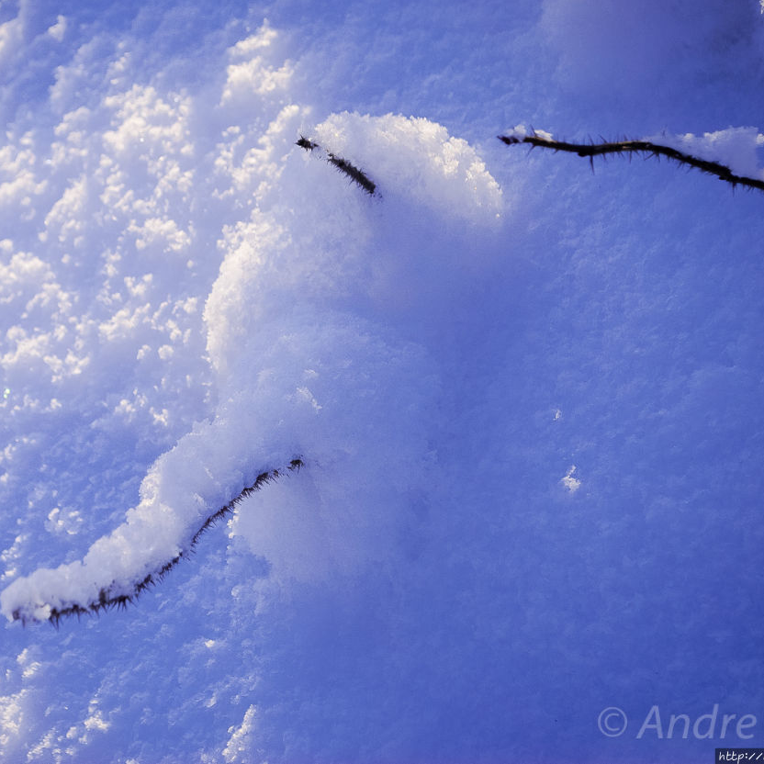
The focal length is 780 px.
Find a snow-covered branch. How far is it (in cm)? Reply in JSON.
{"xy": [123, 578], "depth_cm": 17.8}
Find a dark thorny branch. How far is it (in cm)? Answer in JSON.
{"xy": [157, 575], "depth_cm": 19.2}
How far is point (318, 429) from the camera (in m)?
0.208
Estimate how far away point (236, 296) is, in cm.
22.2
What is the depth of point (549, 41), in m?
0.246
